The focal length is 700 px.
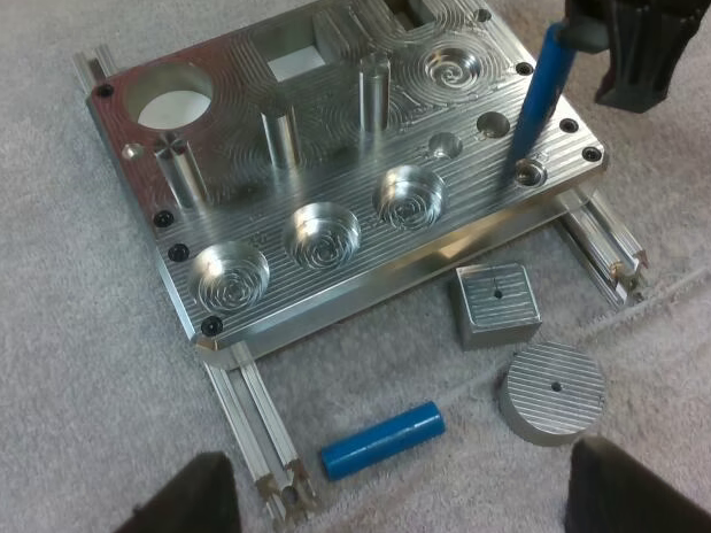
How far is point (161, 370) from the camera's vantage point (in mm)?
392

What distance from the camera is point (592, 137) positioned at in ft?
1.278

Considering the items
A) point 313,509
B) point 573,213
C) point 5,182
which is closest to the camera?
point 313,509

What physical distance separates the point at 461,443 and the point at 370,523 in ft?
0.205

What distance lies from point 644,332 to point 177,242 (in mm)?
263

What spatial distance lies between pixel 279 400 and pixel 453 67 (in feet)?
0.713

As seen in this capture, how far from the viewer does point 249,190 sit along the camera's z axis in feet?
1.238

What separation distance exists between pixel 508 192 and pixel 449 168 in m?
0.034

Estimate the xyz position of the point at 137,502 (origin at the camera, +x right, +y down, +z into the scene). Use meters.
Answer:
(-0.111, 0.120, 0.359)

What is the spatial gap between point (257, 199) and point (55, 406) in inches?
6.17

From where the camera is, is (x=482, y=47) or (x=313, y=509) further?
(x=482, y=47)

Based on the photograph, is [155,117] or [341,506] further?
[155,117]

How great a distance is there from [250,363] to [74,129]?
8.50 inches

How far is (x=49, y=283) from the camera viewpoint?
417 millimetres

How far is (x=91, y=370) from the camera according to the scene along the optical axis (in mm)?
392

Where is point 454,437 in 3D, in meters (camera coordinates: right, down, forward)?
(0.053, 0.091, 0.371)

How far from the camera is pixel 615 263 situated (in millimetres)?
393

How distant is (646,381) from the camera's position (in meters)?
0.384

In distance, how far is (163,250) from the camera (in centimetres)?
36.2

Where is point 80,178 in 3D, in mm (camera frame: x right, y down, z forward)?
(-173, -55, 451)

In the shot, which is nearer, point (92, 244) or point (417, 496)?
point (417, 496)

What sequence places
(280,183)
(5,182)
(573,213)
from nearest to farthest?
(280,183) < (573,213) < (5,182)

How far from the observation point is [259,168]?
0.383 metres
